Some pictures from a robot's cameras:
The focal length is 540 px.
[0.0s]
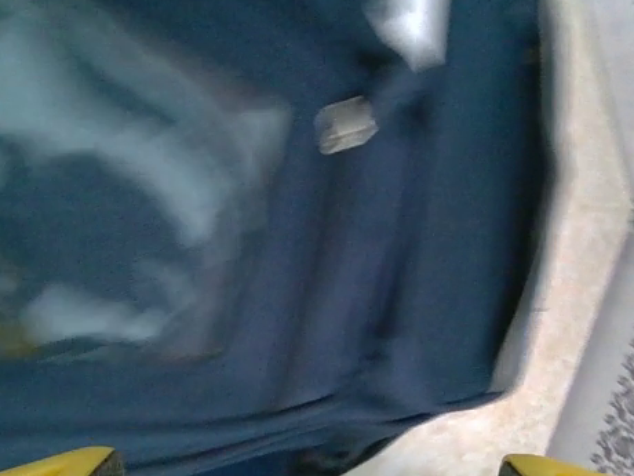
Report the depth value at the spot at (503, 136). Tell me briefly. Roughly 11.1 inches.
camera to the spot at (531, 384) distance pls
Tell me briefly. Its depth is about 24.7 inches.
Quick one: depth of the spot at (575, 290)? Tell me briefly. 27.1 inches, roughly.
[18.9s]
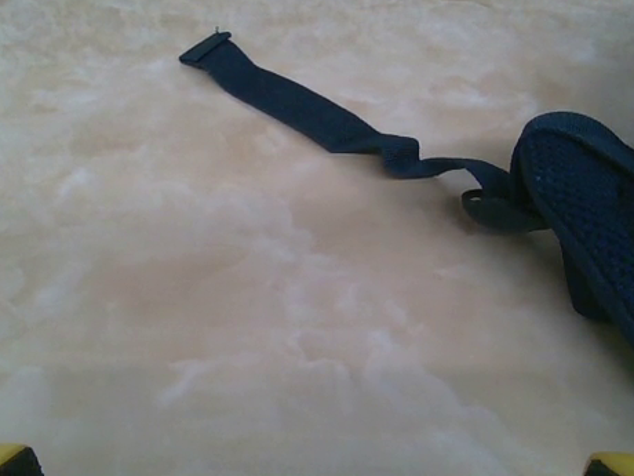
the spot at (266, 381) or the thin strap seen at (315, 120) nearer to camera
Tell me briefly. Should be the spot at (266, 381).
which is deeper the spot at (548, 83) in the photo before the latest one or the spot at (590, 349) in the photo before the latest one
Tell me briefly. The spot at (590, 349) in the photo before the latest one lies farther out.
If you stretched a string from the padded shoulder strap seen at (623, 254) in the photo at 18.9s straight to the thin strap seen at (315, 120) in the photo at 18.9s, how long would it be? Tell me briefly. Somewhere around 5.4 inches.
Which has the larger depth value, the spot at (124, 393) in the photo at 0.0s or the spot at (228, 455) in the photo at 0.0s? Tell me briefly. The spot at (228, 455) in the photo at 0.0s lies farther out.
